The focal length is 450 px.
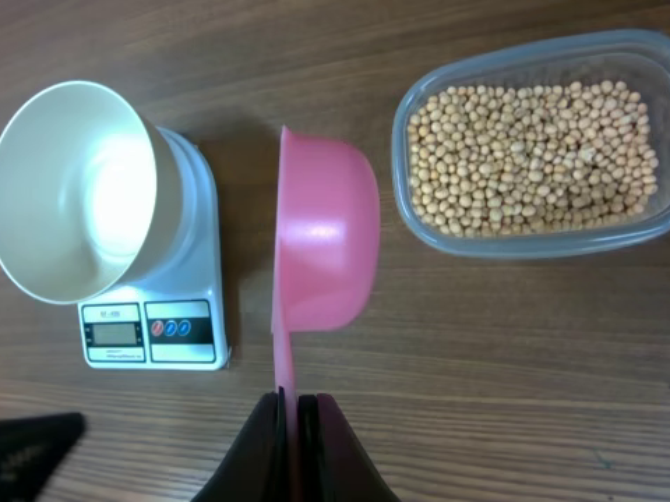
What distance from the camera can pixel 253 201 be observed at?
1.282ft

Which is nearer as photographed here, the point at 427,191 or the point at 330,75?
the point at 427,191

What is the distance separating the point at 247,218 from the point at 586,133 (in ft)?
0.84

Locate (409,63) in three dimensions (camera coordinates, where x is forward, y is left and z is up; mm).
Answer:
(360, -58, 148)

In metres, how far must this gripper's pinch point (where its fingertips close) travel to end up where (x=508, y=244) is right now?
0.21

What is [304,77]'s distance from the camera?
1.258 feet

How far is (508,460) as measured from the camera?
1.073 ft

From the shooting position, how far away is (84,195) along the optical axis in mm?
391

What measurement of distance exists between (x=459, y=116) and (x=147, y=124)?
211 mm

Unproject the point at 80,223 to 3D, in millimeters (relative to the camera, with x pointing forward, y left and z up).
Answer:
(391, 231, 25)

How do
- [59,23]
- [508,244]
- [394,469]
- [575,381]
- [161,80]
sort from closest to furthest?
[508,244] < [575,381] < [394,469] < [161,80] < [59,23]

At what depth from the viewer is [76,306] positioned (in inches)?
17.33

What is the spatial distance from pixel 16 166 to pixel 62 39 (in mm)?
199

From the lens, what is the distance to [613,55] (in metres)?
0.26

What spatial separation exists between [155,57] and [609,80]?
0.38 meters

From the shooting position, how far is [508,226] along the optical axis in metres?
0.28

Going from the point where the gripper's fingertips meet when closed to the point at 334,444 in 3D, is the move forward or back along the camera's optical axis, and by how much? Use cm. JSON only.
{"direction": "back", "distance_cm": 2.5}

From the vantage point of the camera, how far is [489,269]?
0.34 m

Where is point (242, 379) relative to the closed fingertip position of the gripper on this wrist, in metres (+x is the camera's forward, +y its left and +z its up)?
(0.291, 0.073, -0.077)

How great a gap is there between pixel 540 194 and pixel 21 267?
0.38 m

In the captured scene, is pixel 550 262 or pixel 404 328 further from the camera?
pixel 404 328

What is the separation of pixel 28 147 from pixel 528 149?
14.90 inches

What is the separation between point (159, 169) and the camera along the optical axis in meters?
0.31

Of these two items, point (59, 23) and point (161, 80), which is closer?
point (161, 80)

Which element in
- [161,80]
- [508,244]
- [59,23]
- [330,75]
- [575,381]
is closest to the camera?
[508,244]

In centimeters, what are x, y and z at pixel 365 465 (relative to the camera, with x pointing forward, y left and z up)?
(6.5, -0.4, -3.0)

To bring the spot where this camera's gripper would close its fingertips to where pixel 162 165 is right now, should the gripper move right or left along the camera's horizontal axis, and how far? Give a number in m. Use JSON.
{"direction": "left", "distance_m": 0.115}
